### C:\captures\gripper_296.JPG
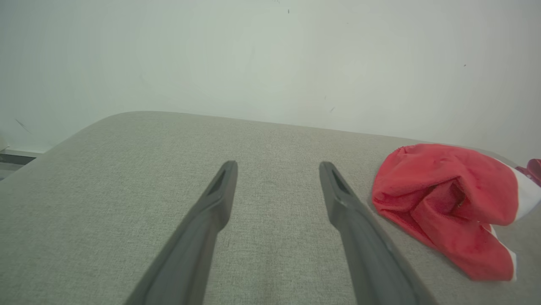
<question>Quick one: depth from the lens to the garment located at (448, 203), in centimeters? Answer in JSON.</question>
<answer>{"value_cm": 21.5}</answer>
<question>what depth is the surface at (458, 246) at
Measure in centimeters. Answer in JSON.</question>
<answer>{"value_cm": 20.0}</answer>
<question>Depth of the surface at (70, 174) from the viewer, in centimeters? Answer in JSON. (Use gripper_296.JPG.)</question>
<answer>{"value_cm": 26.4}</answer>
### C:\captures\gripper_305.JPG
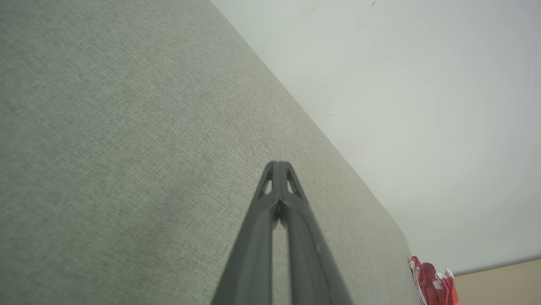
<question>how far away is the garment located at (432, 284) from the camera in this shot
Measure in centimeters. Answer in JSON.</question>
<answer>{"value_cm": 46.3}</answer>
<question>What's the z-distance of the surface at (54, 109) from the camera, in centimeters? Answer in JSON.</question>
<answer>{"value_cm": 11.9}</answer>
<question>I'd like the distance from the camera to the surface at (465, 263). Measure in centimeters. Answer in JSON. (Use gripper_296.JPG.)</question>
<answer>{"value_cm": 20.2}</answer>
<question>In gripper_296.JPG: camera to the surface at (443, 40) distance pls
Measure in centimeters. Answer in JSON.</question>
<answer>{"value_cm": 58.8}</answer>
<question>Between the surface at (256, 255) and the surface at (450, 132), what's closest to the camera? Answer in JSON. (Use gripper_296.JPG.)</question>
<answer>{"value": "surface at (256, 255)"}</answer>
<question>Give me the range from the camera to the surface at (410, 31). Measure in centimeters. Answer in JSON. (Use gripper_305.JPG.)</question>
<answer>{"value_cm": 50.5}</answer>
